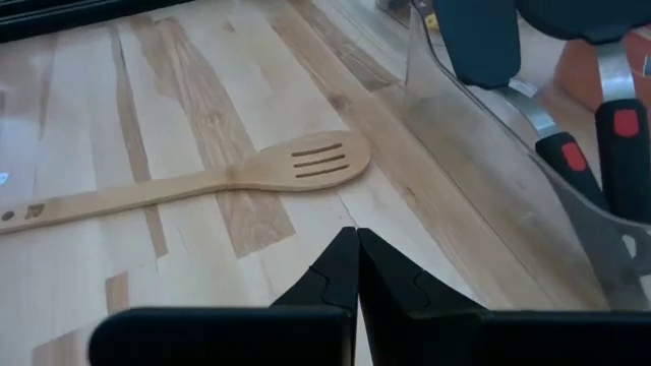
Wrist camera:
**please estimate depth for the spot at column 448, row 211
Tell me briefly.**
257 millimetres from the camera.

**Find the depth of the spot at column 617, row 306. Tell me briefly.**
203 millimetres or so.

**What is the distance between the camera and the spot at column 61, row 198? Answer in a sentence.**
The spot at column 61, row 198 sits about 266 millimetres away.

**Could you estimate how far the spot at column 282, row 235 is from the camera? Tell me briefly.**
247 millimetres or so.

